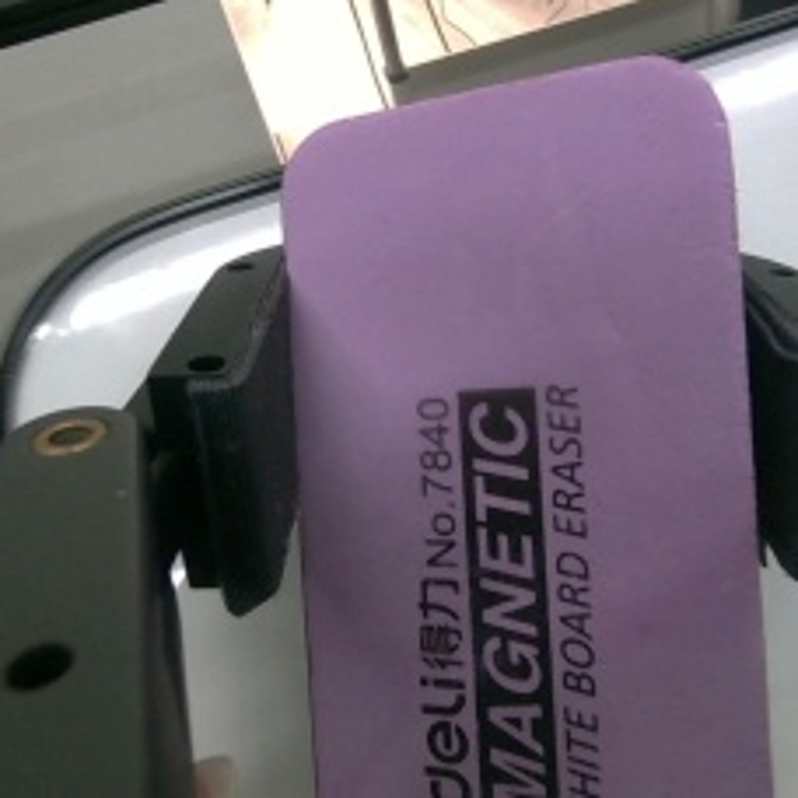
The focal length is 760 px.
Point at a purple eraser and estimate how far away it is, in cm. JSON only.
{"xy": [512, 243], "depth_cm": 9.4}
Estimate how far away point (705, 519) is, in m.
0.089
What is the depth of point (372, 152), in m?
0.098
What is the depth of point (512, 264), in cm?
9.4
